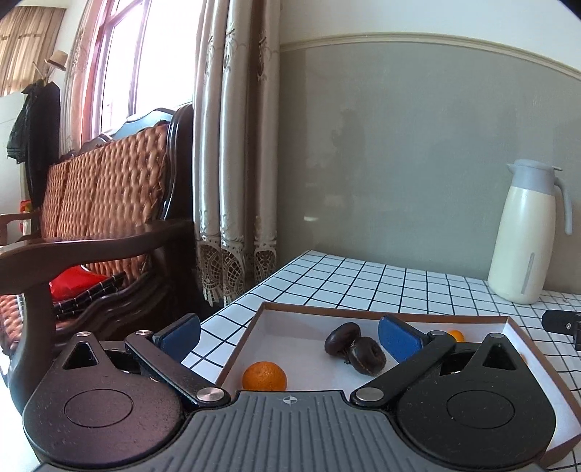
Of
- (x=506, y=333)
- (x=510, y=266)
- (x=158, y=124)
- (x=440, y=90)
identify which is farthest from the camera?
(x=158, y=124)

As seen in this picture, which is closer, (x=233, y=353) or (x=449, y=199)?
(x=233, y=353)

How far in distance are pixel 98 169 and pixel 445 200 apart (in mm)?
1195

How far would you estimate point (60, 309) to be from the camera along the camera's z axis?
47.3 cm

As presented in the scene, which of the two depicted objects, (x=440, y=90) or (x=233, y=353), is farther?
(x=440, y=90)

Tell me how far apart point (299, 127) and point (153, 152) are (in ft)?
1.394

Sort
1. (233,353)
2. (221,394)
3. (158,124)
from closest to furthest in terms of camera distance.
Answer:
(221,394) < (233,353) < (158,124)

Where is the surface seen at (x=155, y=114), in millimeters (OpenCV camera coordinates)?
(-451, -457, 745)

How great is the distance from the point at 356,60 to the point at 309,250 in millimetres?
508

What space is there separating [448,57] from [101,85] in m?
1.921

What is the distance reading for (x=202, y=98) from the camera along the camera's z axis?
56.2cm

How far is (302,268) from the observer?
1.835 ft

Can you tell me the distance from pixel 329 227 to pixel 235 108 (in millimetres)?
364

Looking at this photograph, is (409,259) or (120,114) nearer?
(409,259)

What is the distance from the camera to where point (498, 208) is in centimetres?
47.2

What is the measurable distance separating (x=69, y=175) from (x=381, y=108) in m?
1.468

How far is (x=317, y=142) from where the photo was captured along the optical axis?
0.626m

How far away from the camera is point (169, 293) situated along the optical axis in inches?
26.77

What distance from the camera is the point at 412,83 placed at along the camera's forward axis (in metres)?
0.490

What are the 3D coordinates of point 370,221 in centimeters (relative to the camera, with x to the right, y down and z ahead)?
(18.7, -7.0, 61.6)

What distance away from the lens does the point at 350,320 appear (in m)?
0.305

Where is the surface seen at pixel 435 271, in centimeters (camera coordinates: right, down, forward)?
(33.9, 4.6, 57.0)

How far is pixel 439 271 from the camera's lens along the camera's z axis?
56.5cm
